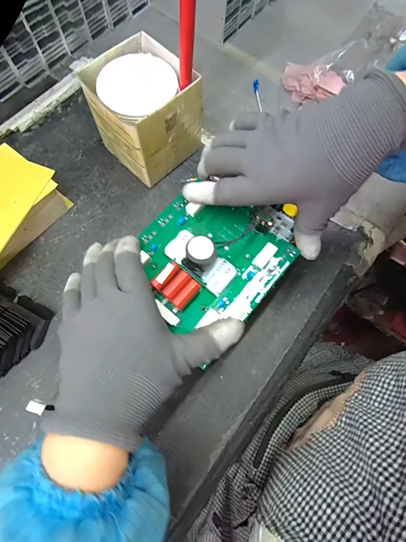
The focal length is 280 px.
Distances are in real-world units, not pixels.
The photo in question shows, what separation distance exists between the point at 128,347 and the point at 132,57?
1.147 feet

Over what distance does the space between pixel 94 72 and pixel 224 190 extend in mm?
241

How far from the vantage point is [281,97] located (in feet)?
1.567

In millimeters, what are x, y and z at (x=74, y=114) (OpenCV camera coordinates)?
(-205, -251, 450)

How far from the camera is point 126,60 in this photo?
1.123 ft

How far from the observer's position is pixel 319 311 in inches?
13.55

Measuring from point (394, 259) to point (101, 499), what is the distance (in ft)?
2.602

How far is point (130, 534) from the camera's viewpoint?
0.143 m

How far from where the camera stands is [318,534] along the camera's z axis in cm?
16.8

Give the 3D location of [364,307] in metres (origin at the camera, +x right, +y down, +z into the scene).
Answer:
(0.422, 0.094, 0.735)

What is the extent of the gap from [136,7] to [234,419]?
0.716 m

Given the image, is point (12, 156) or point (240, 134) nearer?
point (240, 134)

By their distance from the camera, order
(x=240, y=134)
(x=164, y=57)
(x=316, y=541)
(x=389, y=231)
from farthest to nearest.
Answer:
(x=389, y=231) → (x=164, y=57) → (x=240, y=134) → (x=316, y=541)

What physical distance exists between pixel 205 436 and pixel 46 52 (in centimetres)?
61.7

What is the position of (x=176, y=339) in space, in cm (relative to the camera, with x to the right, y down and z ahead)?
(-2.0, 5.1, 21.1)

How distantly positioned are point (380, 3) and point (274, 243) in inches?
27.66

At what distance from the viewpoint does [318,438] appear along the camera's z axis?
234mm

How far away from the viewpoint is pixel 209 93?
0.466m

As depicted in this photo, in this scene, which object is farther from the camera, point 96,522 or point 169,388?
point 169,388

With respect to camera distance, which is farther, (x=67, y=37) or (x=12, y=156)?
(x=67, y=37)

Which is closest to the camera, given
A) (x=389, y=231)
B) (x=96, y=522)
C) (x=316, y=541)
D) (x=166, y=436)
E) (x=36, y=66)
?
(x=96, y=522)

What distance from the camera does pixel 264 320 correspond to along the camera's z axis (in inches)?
13.33

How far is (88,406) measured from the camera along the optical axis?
0.168m
